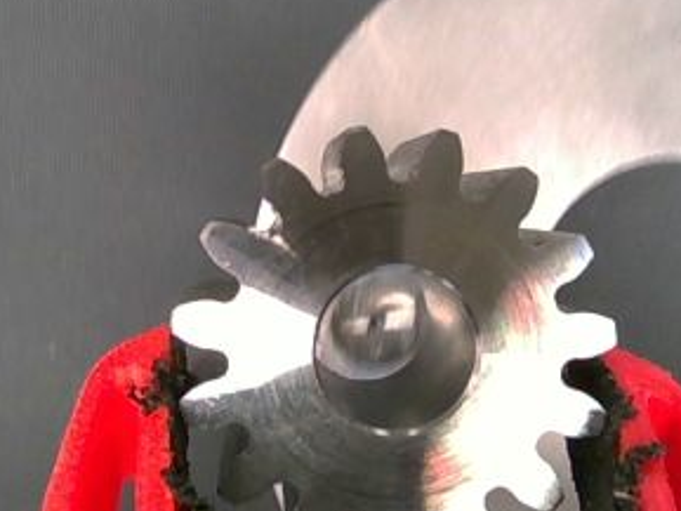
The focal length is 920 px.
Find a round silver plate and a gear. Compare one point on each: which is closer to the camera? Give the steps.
Round silver plate: at (594, 38), depth ≈ 13.8 cm
Gear: at (397, 340), depth ≈ 8.4 cm
Comparison: 8.4 < 13.8
Closer: gear
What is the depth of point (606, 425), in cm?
8.4
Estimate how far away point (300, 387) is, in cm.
8.4
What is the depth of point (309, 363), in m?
0.084
